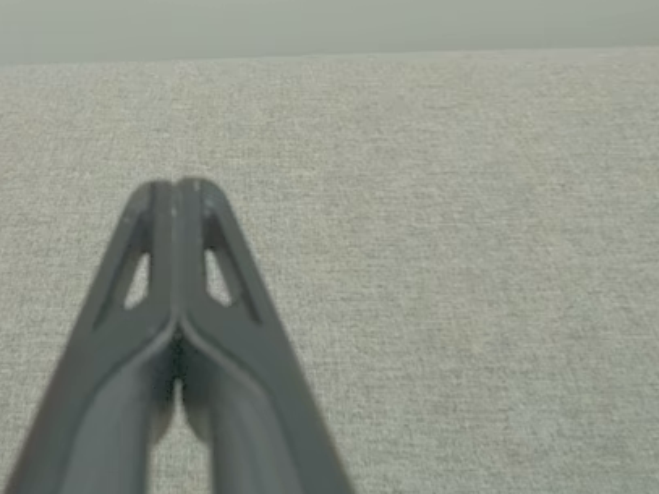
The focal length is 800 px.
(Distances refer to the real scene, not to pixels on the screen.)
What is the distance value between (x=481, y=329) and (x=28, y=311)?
166 millimetres

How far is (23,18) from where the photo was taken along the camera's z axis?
663 millimetres

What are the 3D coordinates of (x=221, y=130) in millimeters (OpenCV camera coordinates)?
(-53, -58, 387)

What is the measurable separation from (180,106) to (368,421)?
0.676 ft

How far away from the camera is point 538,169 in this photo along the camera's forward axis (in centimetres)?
37.5

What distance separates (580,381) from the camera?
0.290 m

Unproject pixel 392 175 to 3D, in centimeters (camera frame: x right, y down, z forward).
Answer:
(2.7, -3.2, 36.5)

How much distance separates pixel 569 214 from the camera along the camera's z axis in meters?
0.351

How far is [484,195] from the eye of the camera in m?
0.357

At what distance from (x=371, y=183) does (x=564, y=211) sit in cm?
7.7

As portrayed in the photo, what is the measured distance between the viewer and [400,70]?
0.455m

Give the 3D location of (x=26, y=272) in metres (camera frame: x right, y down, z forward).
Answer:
(-0.122, 0.012, 0.307)

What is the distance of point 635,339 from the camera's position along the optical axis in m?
0.304

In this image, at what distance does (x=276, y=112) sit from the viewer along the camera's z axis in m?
0.406

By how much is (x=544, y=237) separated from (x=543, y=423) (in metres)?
0.088

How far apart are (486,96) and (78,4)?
400 mm

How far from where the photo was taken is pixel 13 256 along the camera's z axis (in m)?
0.313

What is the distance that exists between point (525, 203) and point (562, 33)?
40.1cm
